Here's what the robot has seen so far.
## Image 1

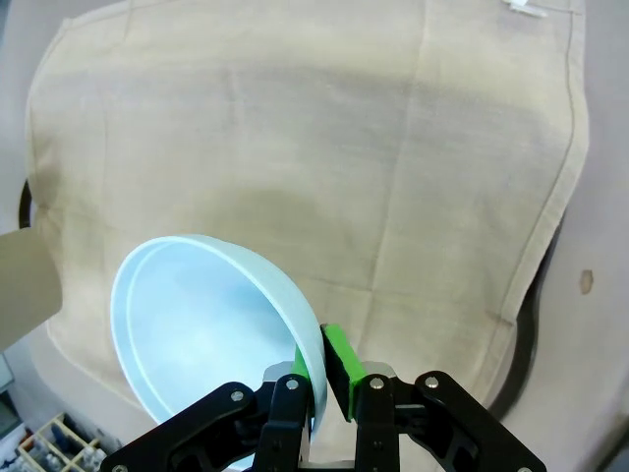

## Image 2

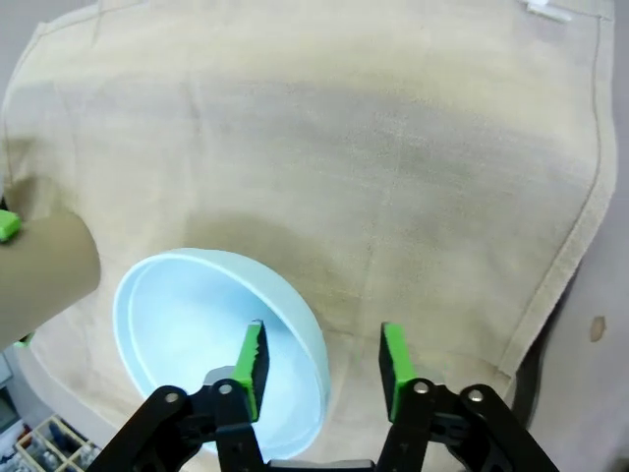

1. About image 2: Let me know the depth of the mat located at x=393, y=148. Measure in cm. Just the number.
14.0
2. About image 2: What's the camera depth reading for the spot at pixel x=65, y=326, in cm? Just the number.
26.9
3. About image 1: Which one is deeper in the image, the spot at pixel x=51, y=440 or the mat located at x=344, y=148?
spot at pixel x=51, y=440
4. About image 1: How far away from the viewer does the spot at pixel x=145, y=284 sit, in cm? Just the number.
15.8
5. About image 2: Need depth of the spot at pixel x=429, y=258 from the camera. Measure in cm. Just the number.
15.0
